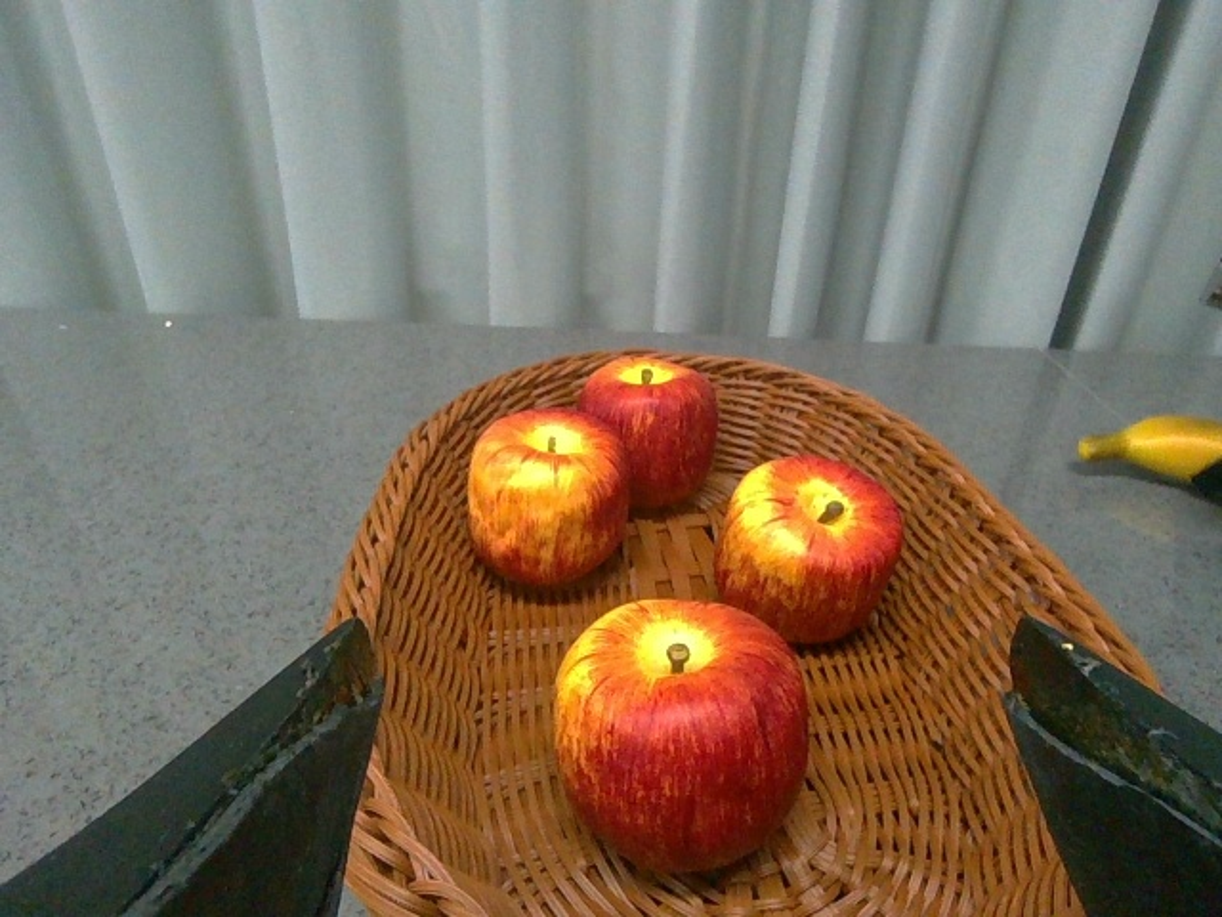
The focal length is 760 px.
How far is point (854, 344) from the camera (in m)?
0.646
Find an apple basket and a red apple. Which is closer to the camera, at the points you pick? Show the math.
Apple basket: at (913, 820), depth ≈ 23.4 cm
Red apple: at (659, 402), depth ≈ 34.4 cm
Compare the depths: 23.4 < 34.4
Closer to the camera: apple basket
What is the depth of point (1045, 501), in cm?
43.1
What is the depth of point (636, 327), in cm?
68.8
